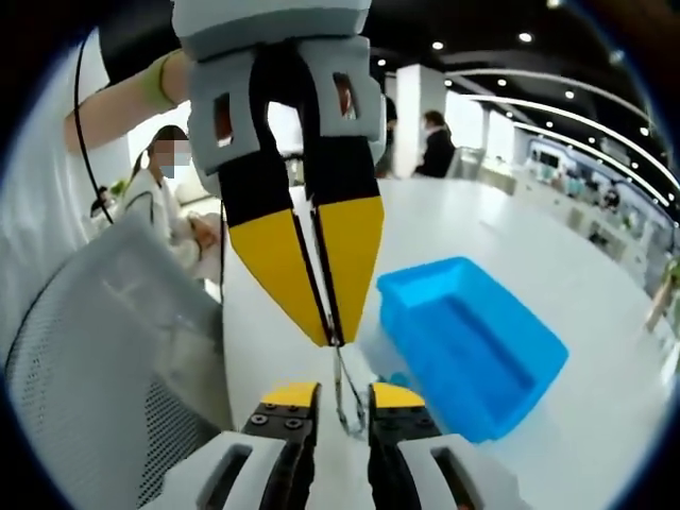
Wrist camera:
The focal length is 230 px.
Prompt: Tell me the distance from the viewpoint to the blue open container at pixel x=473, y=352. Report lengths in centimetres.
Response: 19 cm

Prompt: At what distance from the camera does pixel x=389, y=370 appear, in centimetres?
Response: 19 cm

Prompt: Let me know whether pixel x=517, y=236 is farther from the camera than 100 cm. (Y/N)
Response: N

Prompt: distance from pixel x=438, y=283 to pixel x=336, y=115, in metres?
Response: 0.22 m

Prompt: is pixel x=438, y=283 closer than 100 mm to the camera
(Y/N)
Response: N

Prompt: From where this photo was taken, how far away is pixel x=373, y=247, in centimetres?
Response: 7 cm

